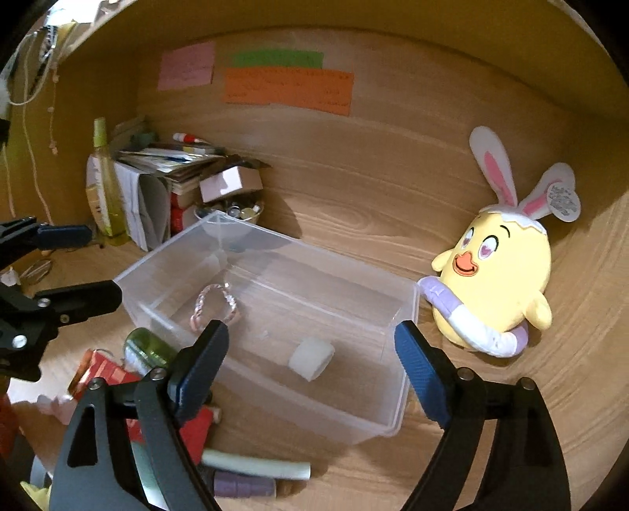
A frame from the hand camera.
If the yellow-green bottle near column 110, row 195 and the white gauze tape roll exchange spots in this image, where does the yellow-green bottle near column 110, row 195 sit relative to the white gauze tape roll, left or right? Right
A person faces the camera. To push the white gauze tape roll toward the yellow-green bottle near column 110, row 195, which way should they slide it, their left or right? Right
